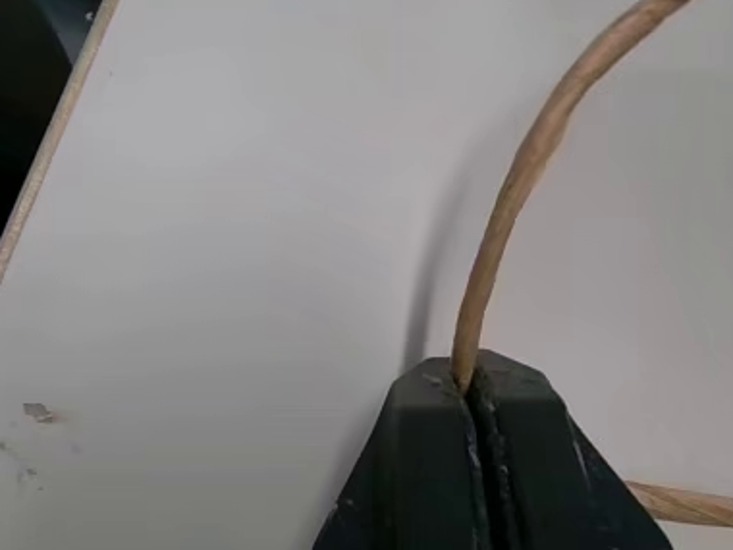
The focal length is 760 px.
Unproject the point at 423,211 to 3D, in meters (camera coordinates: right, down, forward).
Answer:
(0.008, -0.009, 0.111)

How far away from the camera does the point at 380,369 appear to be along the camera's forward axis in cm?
10.4

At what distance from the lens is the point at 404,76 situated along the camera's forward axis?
0.116 m

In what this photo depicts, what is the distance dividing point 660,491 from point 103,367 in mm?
75

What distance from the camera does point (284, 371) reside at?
100 mm

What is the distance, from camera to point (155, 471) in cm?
9.3

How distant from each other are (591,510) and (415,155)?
0.203 ft

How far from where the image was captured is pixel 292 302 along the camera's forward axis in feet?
0.337

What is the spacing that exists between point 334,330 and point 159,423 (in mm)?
26

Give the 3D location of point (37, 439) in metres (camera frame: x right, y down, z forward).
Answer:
(-0.039, 0.019, 0.090)

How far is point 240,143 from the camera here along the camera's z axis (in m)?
0.106

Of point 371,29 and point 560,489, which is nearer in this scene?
point 560,489

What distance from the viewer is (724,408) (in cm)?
11.1

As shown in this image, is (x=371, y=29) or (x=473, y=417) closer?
(x=473, y=417)

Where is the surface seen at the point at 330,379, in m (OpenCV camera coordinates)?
(-0.005, 0.014, 0.102)

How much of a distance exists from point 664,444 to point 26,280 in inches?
3.47

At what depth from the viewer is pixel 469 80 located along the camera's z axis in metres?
0.119

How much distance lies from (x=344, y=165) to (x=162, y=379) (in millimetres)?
39

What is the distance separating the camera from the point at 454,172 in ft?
0.375

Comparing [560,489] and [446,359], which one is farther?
[446,359]
